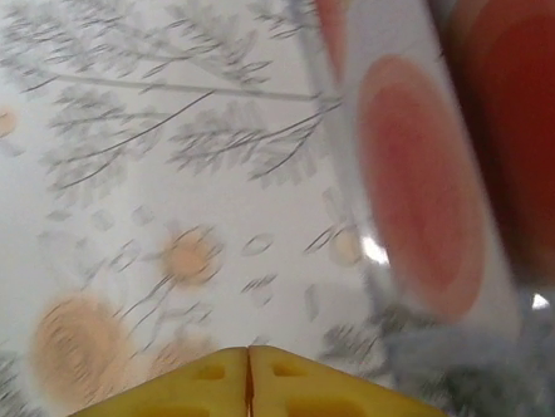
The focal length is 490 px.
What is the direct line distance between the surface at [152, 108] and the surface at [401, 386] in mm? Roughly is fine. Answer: 107 mm or so.
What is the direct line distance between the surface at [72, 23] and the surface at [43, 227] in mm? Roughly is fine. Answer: 72 mm or so.
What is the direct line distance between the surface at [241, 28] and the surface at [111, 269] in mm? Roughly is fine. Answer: 87 mm or so.
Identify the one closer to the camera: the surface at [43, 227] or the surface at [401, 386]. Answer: the surface at [401, 386]
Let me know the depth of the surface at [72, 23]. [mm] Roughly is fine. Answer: Estimated at 163 mm.
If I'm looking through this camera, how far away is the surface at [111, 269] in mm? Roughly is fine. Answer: Depth: 157 mm.
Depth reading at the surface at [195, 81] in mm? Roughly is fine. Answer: Approximately 148 mm.
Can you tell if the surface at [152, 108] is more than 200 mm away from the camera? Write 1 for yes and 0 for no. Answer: 0
